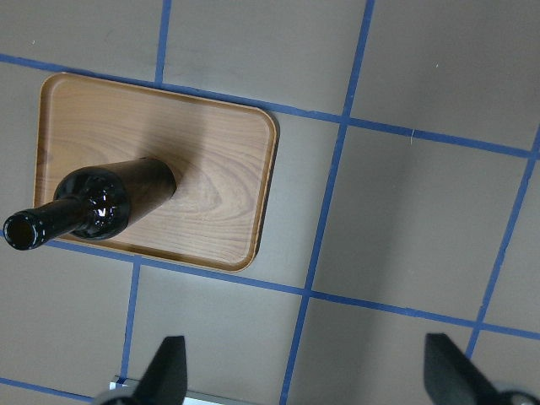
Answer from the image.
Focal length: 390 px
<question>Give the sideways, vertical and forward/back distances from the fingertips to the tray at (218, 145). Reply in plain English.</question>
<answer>Approximately 3.3 inches left, 3.8 inches up and 14.1 inches forward.</answer>
